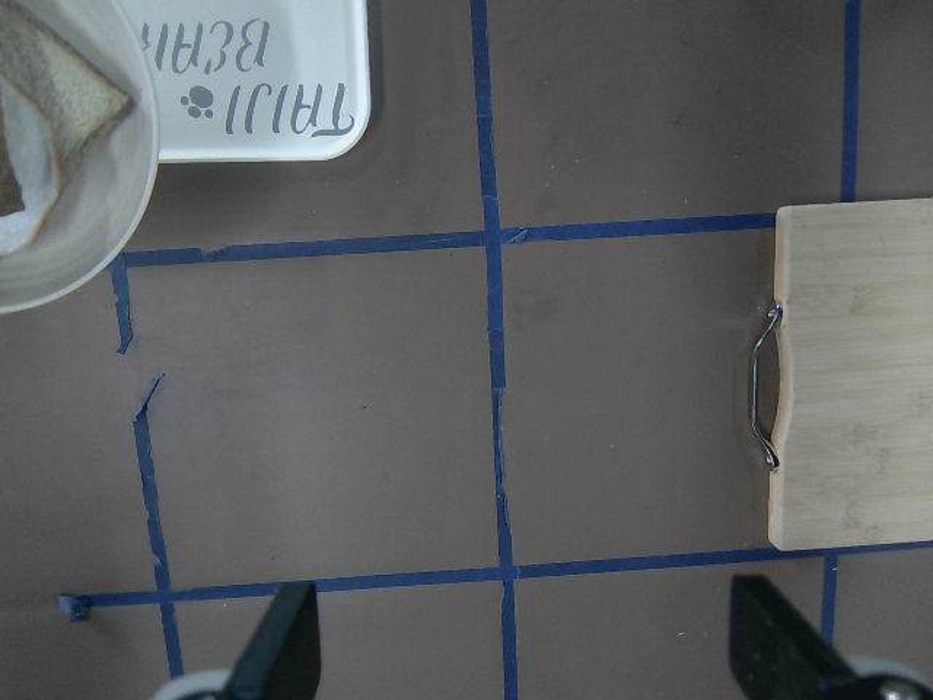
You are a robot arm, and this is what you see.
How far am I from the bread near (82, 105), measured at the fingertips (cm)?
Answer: Distance is 30.5 cm.
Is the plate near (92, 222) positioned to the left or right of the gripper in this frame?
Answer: Left, judging by the image.
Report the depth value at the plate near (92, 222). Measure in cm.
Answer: Roughly 33.0 cm from the viewpoint.
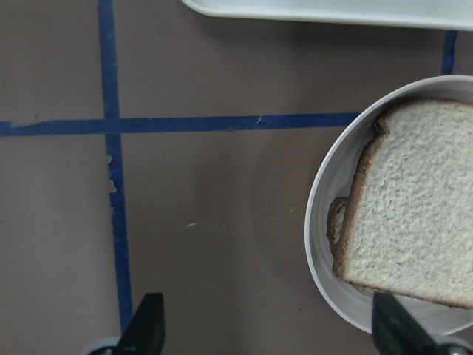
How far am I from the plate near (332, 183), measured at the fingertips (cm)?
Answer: Distance is 11.2 cm.
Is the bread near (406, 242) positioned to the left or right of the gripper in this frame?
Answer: Right, judging by the image.
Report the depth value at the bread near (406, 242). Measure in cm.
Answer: Roughly 23.3 cm from the viewpoint.
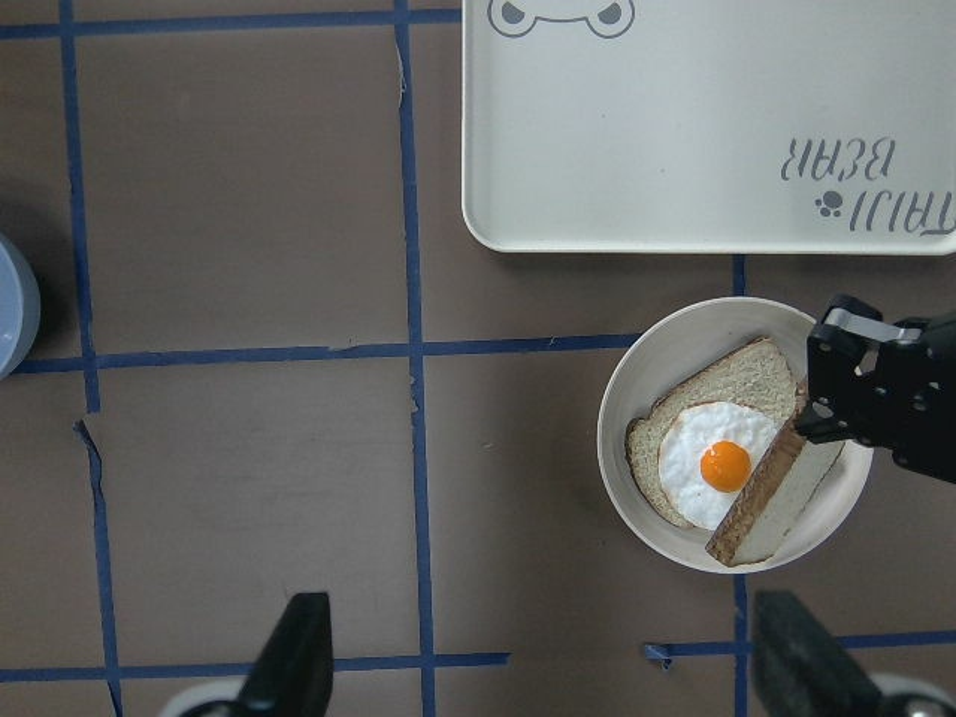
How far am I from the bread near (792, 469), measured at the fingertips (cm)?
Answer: Distance is 28.9 cm.
